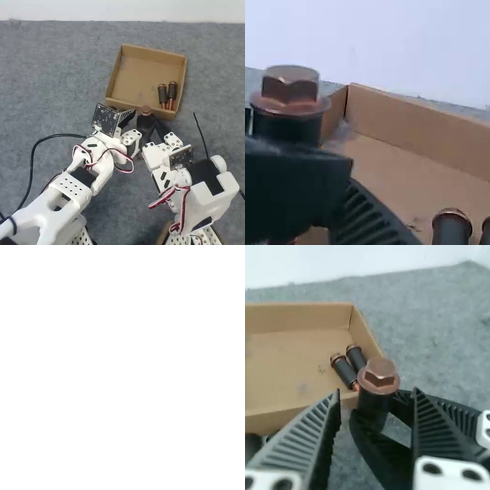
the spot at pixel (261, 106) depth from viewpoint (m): 0.11
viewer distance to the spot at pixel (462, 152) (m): 0.32
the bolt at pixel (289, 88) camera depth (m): 0.11
